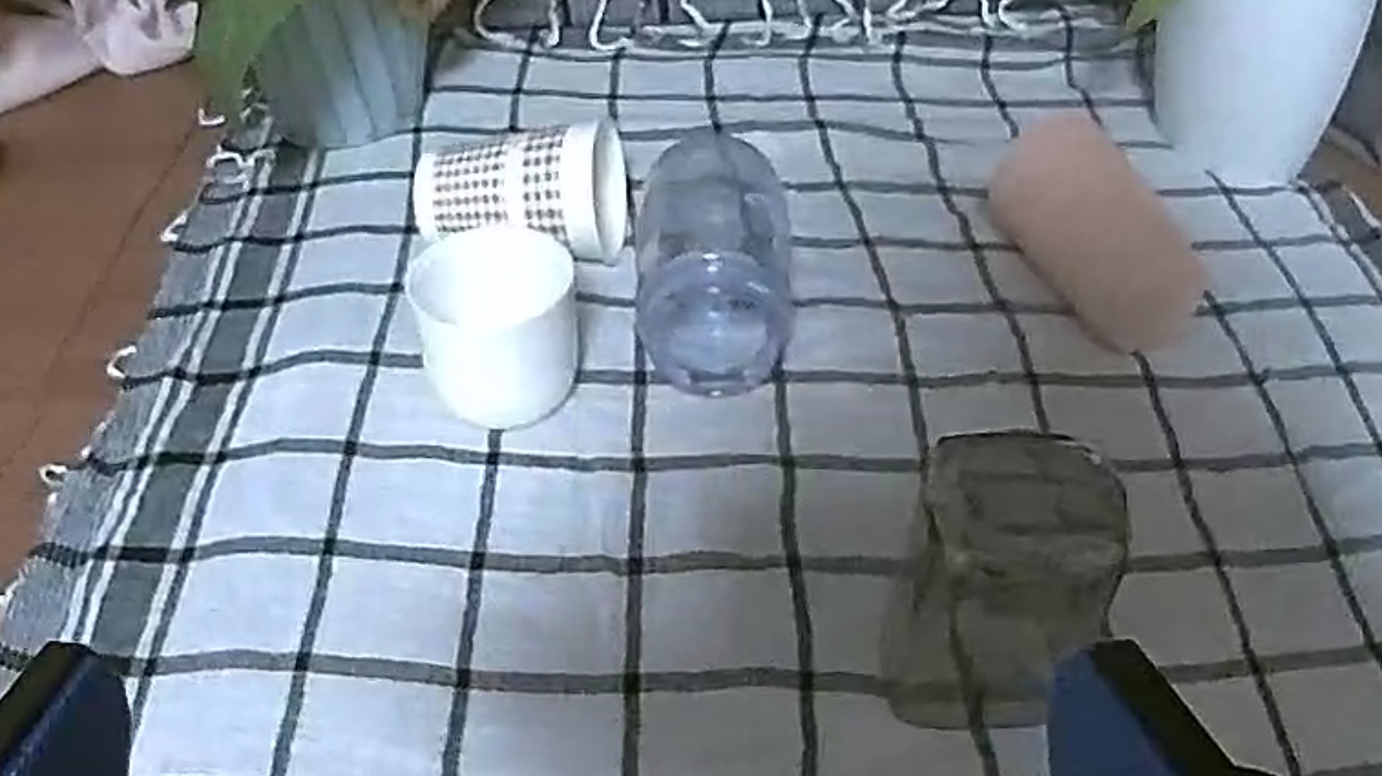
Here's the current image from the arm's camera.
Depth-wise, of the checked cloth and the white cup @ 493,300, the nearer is the checked cloth.
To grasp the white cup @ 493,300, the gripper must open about six centimetres.
